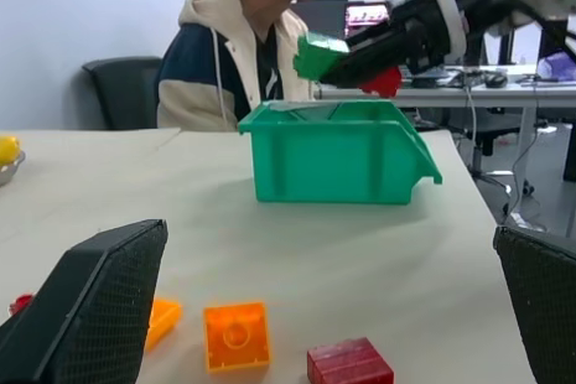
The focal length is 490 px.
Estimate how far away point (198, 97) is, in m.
1.08
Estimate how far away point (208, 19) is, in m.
1.00
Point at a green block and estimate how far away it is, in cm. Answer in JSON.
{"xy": [320, 52], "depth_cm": 38.7}
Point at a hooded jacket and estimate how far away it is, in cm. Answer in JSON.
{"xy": [221, 93], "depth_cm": 105.6}
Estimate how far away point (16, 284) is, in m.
0.36
